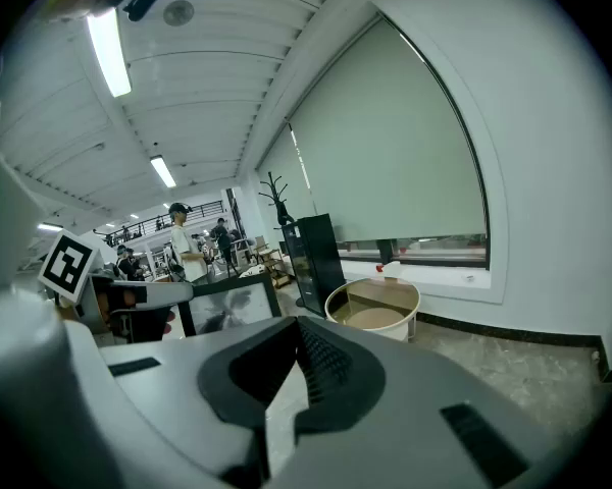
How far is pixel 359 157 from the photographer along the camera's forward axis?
4.258ft

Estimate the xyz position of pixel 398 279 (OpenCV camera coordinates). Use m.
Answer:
(0.686, 0.261, 1.040)

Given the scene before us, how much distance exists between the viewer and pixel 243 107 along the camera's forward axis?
1.70m

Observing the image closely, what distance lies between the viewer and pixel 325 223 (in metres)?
1.57

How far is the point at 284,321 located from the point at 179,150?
130.15 inches

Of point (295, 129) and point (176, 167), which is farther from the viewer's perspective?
point (176, 167)

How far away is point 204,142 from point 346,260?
10.010 feet

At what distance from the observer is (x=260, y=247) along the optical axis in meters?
3.37

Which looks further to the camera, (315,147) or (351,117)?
(315,147)

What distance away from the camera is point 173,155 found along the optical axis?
197.4 centimetres

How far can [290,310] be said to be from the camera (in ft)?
6.25

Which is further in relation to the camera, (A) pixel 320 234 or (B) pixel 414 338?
(A) pixel 320 234

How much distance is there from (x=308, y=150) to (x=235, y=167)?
8.494 ft

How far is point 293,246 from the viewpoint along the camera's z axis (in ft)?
5.33

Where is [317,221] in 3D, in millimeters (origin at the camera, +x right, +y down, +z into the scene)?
(116, -227, 1510)

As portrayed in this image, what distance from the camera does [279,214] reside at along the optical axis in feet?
5.86

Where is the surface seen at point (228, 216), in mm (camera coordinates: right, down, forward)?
(-2818, -1030, 5230)

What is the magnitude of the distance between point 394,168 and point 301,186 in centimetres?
135.6

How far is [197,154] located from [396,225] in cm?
341.7

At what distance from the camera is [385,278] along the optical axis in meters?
1.13

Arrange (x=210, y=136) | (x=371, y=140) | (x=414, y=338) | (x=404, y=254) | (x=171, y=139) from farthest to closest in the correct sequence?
(x=210, y=136)
(x=171, y=139)
(x=404, y=254)
(x=371, y=140)
(x=414, y=338)

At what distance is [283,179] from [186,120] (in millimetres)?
1775

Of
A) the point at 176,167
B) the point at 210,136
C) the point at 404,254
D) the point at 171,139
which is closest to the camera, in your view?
the point at 404,254
